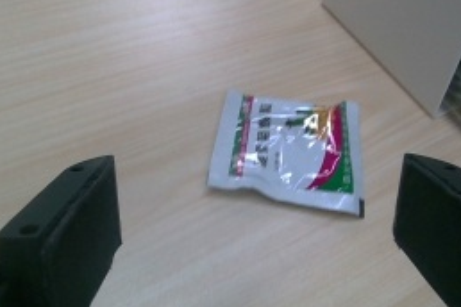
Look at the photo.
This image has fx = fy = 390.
from the camera's view, the sachet is, relative to the white box @ 413,11, on the left.
The way the sachet must go, vertically in the frame, to land at the white box @ 413,11 is up.
